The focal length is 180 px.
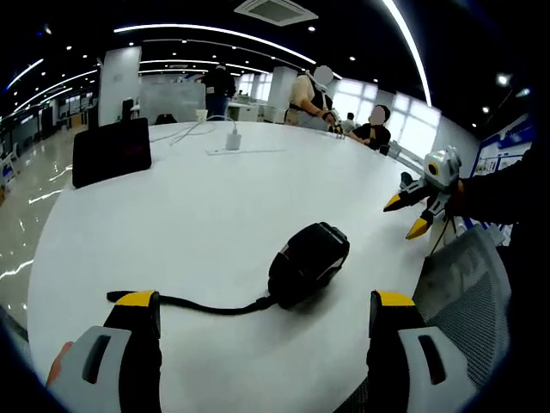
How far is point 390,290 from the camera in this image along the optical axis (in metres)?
0.216

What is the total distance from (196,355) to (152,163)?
0.458 m

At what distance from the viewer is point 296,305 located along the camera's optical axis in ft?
0.602

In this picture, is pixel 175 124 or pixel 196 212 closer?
pixel 196 212

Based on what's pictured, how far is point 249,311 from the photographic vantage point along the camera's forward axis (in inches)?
6.60

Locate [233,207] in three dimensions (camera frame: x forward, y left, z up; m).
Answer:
(0.311, 0.065, 0.002)

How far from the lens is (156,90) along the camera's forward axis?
0.770 meters

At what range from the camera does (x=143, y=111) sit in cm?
76.8

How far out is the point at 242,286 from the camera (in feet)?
0.631

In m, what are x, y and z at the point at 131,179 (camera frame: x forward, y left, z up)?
(0.319, 0.317, 0.067)

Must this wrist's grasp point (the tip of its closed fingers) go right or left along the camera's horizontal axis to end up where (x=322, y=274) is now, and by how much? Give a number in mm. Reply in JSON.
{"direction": "right", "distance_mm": 43}

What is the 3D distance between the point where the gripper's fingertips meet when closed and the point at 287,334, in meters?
0.079

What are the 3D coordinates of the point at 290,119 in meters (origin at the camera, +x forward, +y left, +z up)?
(1.544, -0.176, 0.836)

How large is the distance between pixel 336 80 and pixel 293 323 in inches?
261.12

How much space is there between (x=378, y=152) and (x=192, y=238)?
1799mm

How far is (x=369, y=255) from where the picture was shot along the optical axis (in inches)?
10.81

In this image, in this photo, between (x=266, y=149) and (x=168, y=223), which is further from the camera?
(x=266, y=149)

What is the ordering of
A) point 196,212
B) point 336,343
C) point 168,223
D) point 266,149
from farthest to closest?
1. point 266,149
2. point 196,212
3. point 168,223
4. point 336,343

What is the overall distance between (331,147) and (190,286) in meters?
1.020

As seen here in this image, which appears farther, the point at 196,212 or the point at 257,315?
the point at 196,212

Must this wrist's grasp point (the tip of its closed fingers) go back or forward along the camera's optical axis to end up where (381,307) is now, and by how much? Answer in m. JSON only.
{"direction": "back", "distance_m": 0.041}

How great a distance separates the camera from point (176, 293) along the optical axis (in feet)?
0.533

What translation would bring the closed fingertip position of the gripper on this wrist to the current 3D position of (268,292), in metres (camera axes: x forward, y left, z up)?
(0.077, 0.006, -0.036)

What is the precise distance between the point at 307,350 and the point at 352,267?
0.492 feet

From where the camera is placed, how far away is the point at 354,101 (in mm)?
4386

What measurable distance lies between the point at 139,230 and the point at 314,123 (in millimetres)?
1659

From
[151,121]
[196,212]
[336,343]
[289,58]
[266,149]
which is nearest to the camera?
[336,343]
